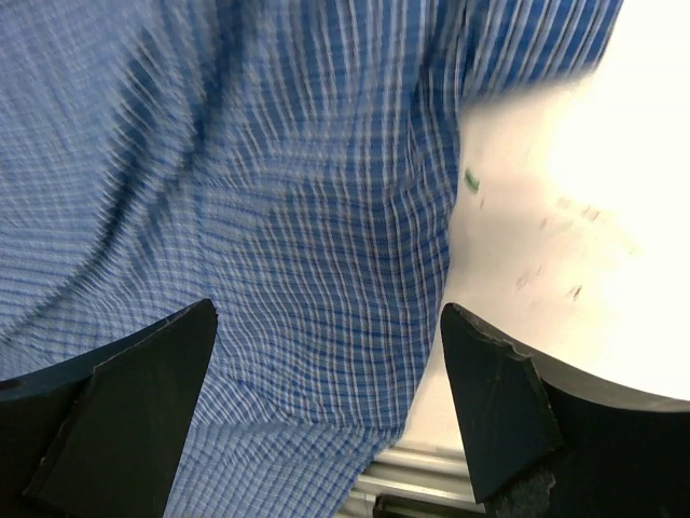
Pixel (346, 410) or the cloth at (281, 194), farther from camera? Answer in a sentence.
In this photo, of pixel (346, 410) and the cloth at (281, 194), the more distant one is pixel (346, 410).
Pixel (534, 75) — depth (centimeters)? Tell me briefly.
The camera sees pixel (534, 75) at a depth of 14.1 cm.
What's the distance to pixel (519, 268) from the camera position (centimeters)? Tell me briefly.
The distance from the camera to pixel (519, 268) is 17.5 cm.
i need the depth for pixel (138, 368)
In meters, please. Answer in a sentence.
The estimated depth of pixel (138, 368) from the camera is 0.095 m.
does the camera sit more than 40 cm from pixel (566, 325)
Nope.
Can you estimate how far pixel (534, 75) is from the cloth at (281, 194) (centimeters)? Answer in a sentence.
A string stretched from the cloth at (281, 194) to pixel (534, 75) would measure 10.9 cm.
